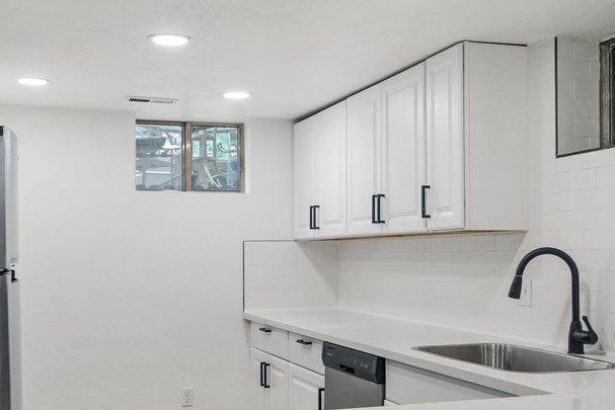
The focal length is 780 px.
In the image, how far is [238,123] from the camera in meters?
5.26

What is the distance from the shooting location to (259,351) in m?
4.79

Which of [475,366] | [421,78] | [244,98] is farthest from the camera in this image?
[244,98]

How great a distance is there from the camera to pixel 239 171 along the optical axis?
5248mm

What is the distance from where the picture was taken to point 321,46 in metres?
3.35

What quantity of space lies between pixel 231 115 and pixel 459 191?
7.12ft

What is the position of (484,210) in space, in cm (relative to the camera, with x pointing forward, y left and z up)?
(321, -73, -2)

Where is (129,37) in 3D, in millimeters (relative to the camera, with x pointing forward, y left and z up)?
(3245, 733, 684)

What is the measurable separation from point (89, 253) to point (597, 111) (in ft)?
9.93

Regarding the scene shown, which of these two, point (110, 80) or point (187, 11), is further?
point (110, 80)

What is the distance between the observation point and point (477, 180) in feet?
10.5

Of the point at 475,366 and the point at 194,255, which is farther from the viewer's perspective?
the point at 194,255

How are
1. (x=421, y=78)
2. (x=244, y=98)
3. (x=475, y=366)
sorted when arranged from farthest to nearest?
1. (x=244, y=98)
2. (x=421, y=78)
3. (x=475, y=366)

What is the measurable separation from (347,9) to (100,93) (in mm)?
1932

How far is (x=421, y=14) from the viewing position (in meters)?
2.92

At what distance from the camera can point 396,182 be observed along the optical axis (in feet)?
12.3

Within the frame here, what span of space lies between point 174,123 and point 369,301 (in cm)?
172

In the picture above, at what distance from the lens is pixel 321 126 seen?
4711mm

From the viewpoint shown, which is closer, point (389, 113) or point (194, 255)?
point (389, 113)

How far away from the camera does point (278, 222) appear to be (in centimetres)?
517

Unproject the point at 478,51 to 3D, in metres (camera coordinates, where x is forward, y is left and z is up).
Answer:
(3.26, -0.70, 0.63)

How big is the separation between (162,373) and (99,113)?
1661 mm

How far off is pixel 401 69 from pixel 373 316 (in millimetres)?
1577
